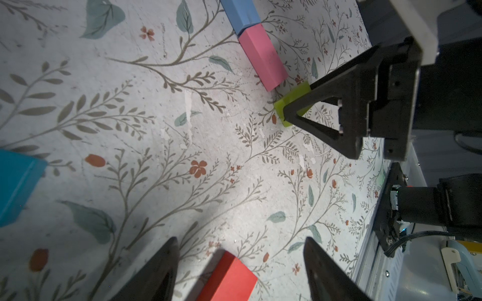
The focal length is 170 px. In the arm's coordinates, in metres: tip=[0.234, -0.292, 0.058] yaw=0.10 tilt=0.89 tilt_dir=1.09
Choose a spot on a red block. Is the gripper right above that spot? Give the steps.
Red block: pixel (229, 278)
Where the gripper would land: (209, 232)
Error right in the image ≈ 0.010 m
Error up in the image ≈ -0.027 m
Image right, in the arm's axes = (cos(yaw), sin(yaw)) = (cos(0.10), sin(0.10)) = (0.995, 0.100)
Image up, in the arm's axes = (-sin(yaw), cos(yaw)) = (-0.100, 0.995)
Move = error right * image right + error up * image up = 0.010 * (0.995, 0.100) + (-0.027) * (-0.100, 0.995) = (0.013, -0.026) m
Target = tip + move = (0.234, -0.292) + (0.013, -0.026) = (0.247, -0.318) m
Distance to move = sqrt(0.013^2 + (-0.026)^2) = 0.029 m
Lined up (within 0.02 m)? 0.029 >= 0.02, so no
